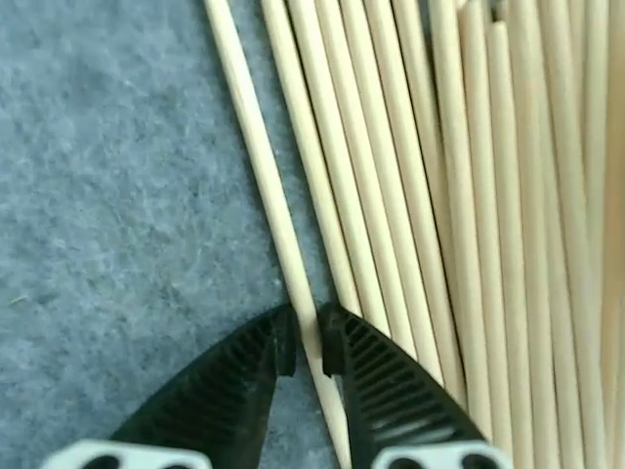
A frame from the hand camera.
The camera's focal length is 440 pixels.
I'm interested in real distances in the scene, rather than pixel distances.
Pixel 554,449 lies at a distance from pixel 180,234 of about 5 inches.
Pixel 208,449 lies at a distance from pixel 121,150 of about 3 inches.
The distance between the lens and pixel 497,98 is 4 inches.
Weighing pixel 554,449 against pixel 208,449 for camera distance, the nearer is pixel 208,449.
Judging by eye, pixel 459,136 is 4 inches from the camera.
Looking through the camera, pixel 437,70 is about 4 inches away.
